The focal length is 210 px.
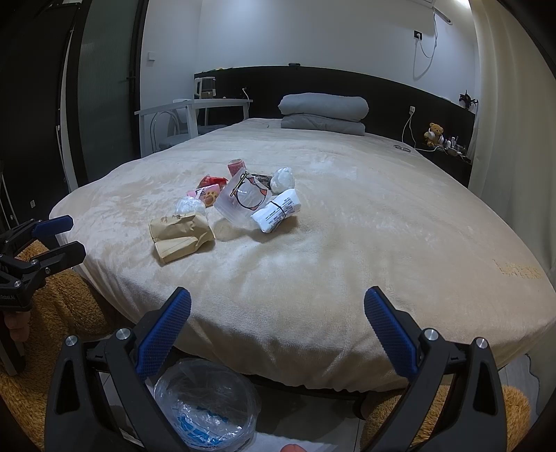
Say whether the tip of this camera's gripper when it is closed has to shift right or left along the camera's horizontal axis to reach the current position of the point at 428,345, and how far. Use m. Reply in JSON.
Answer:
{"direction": "right", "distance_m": 0.058}

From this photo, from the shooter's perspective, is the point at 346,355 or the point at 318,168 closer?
the point at 346,355

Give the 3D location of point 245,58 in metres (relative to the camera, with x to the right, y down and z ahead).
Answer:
(-0.307, -1.785, 1.661)

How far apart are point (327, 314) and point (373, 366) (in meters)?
0.096

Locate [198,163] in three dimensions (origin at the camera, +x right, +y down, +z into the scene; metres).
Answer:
(-0.213, -0.191, 0.551)

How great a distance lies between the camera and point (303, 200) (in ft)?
1.301

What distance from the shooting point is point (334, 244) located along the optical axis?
312mm

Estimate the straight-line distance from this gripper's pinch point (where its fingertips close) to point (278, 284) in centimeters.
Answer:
12.6

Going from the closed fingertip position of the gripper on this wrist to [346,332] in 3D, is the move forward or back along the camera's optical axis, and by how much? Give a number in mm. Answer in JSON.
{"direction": "forward", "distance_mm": 76}

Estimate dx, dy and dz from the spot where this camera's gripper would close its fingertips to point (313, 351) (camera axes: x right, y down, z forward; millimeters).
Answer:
(42, 97, 80)

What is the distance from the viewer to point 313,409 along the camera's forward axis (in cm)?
44.1

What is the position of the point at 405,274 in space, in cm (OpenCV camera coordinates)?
(18.5, 6.2, 25.7)

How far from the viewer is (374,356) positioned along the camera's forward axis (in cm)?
19.4

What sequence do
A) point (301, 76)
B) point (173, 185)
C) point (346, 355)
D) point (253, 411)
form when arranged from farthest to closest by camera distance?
1. point (301, 76)
2. point (173, 185)
3. point (253, 411)
4. point (346, 355)

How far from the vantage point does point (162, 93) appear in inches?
58.59

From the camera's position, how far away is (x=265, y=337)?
0.217 metres

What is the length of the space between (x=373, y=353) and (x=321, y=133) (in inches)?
53.20

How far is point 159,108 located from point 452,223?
5.439 ft

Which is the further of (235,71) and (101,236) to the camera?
(235,71)

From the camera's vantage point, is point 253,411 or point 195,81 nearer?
point 253,411

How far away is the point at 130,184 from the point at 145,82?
154.5 centimetres

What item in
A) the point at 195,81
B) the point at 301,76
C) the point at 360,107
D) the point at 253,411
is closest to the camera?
the point at 253,411

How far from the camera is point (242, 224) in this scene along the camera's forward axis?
13.37 inches

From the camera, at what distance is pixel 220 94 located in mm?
1871

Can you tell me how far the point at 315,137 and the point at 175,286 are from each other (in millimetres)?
1124

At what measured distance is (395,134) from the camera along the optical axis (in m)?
1.635

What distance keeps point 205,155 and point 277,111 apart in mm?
1531
